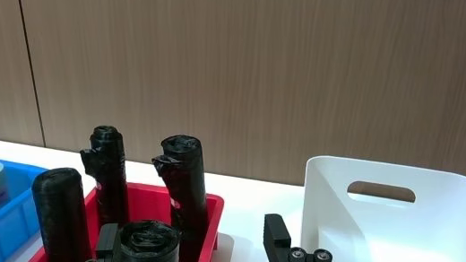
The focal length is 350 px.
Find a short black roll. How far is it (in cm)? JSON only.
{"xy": [56, 189], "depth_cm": 31.2}
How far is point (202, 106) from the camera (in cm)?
61.5
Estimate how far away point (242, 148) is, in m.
0.621
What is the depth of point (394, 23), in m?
0.483
